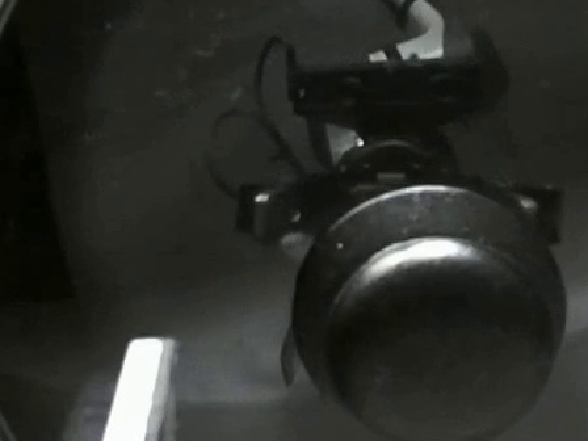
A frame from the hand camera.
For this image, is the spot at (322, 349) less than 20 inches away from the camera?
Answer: yep
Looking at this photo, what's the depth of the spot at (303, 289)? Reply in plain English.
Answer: Somewhere near 8.4 inches.
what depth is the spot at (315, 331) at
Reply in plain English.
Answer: Depth: 8.0 inches.
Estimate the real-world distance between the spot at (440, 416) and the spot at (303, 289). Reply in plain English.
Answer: Roughly 1.6 inches in a straight line.
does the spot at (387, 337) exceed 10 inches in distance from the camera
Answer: nope
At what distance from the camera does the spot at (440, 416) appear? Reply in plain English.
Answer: It's roughly 7.7 inches from the lens.
